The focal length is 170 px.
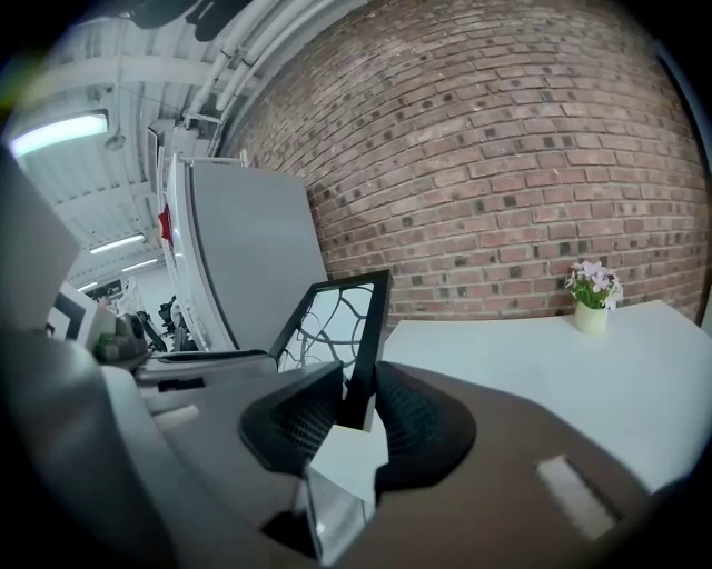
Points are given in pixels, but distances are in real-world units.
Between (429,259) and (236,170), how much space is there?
2.502ft

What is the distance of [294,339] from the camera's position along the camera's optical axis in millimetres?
149

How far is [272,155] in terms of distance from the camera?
85.9 cm

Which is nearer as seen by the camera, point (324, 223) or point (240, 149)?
point (324, 223)

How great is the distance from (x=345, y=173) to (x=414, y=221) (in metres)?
0.370

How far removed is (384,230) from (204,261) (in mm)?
622

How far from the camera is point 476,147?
0.386 meters

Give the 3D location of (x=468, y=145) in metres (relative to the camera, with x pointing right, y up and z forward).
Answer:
(0.358, 0.441, 0.395)

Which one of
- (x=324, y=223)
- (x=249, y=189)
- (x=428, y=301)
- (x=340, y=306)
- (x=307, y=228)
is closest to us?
(x=340, y=306)

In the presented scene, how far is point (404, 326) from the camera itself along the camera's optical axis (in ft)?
2.137

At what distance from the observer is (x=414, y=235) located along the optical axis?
595mm

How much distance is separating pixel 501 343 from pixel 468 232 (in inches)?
14.37

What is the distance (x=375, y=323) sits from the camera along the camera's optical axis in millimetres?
133

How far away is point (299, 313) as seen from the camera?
0.170 m

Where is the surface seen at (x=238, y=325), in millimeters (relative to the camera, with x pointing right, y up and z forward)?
(-366, -135, 444)

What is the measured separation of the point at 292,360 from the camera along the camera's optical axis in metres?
0.135

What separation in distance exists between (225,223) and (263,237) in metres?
0.136

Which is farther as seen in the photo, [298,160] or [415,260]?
[298,160]

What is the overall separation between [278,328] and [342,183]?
651 mm

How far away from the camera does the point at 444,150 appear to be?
44.2 centimetres

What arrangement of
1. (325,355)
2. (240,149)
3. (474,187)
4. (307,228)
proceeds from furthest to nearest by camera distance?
(240,149), (307,228), (474,187), (325,355)

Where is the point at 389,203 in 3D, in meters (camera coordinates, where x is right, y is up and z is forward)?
(0.122, 0.297, 0.606)

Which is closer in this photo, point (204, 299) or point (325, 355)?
point (325, 355)
